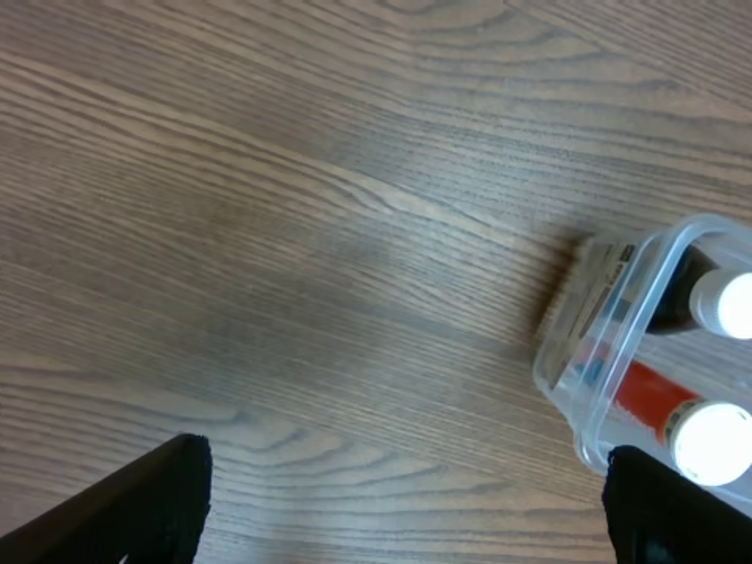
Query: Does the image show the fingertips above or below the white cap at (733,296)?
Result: In the image, the fingertips are below the white cap at (733,296).
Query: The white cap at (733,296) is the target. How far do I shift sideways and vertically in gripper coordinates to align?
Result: The sideways and vertical offset from the gripper's axis to the white cap at (733,296) is 5.6 in to the right and 1.1 in down.
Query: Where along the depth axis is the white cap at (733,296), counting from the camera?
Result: Close to 8.6 in.
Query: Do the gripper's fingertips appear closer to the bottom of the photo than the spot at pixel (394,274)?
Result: Yes.
